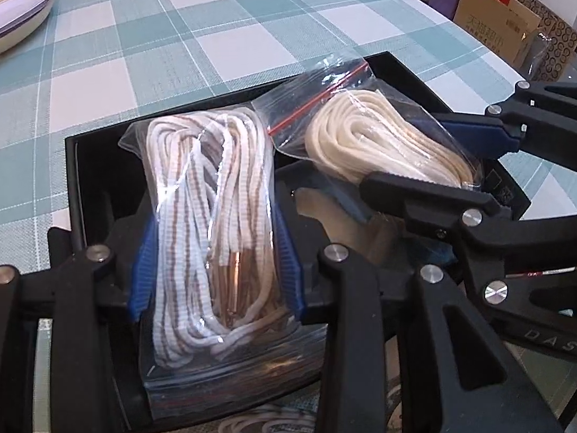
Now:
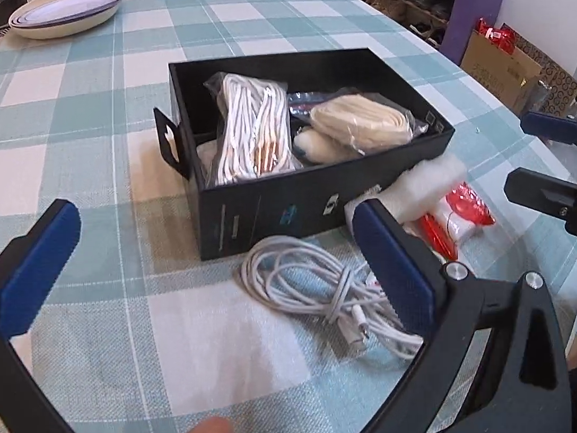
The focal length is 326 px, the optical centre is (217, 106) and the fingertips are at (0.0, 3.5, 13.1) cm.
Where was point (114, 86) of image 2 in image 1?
[37, 133]
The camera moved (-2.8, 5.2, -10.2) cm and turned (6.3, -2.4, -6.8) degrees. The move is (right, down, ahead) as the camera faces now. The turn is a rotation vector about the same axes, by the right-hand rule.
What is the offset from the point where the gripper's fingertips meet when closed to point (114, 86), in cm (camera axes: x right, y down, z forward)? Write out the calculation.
Same point in image 1: (37, 133)
Lens distortion: too large to triangulate
Estimated depth ~ 33.9 cm
Right of the camera ~ -11.1 cm
Down from the camera ~ -2.2 cm
Offset = (right, down, depth) - fingertips = (-11.1, -2.2, 33.9) - (0.0, 3.5, 13.1) = (-11.1, -5.7, 20.8) cm
Between the fingers? no
